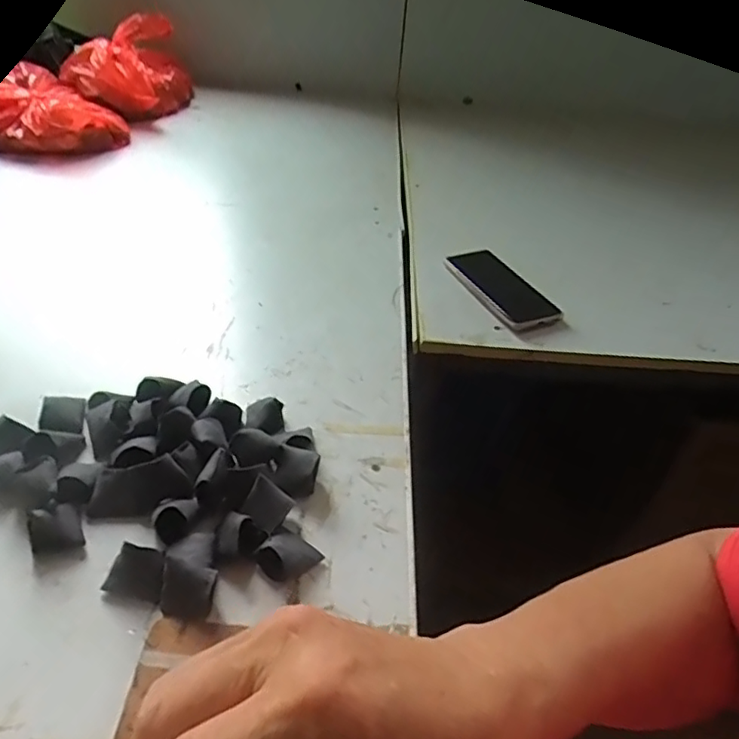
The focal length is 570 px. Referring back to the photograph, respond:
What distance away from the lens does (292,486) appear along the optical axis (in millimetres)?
476

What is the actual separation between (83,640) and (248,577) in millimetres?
113

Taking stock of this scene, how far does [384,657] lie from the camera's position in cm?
16.0

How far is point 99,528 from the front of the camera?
0.445 metres

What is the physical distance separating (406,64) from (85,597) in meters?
1.105

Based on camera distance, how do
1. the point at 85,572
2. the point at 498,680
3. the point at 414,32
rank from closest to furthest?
the point at 498,680
the point at 85,572
the point at 414,32

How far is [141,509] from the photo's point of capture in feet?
1.505

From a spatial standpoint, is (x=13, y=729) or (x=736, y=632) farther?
(x=13, y=729)

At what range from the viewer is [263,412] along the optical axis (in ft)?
1.709

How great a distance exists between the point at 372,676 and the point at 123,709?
281mm

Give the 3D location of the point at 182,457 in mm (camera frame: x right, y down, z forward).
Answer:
(-156, 73, 476)

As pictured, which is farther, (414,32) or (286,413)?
(414,32)

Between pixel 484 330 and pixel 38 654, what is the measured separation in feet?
1.705

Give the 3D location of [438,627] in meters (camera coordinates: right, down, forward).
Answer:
(0.127, 0.474, 1.064)

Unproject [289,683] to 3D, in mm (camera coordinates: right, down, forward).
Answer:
(-20, 77, 141)

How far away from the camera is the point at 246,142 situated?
94.8cm

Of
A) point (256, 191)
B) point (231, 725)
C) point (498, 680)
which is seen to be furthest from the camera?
point (256, 191)

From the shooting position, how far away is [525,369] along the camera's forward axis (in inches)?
27.02

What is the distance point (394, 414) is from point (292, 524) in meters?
0.154

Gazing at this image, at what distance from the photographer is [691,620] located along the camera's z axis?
26.2 cm

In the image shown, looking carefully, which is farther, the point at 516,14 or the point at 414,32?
the point at 414,32

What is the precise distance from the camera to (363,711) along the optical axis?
0.141 metres

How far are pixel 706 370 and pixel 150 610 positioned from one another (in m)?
0.619
